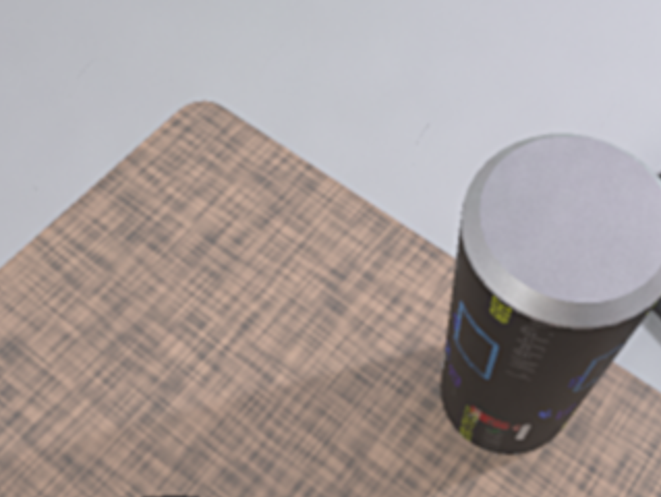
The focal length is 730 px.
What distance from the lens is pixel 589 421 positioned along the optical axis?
0.270 meters

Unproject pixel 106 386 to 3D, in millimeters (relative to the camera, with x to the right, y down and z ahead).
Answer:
(-86, 55, 298)

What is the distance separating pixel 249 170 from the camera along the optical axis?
0.343m

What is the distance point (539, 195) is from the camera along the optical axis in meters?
0.167

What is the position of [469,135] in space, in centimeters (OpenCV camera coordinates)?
(6.6, -5.3, 34.2)

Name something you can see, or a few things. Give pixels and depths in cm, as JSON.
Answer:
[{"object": "can", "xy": [550, 284], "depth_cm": 15.5}]

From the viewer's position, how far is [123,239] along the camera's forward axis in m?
0.331

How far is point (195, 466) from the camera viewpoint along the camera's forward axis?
27.8 centimetres

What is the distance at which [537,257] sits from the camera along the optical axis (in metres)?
0.159

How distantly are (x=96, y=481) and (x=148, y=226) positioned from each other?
0.110 m

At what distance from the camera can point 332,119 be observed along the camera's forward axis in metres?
0.353

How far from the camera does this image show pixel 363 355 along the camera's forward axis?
0.293 meters
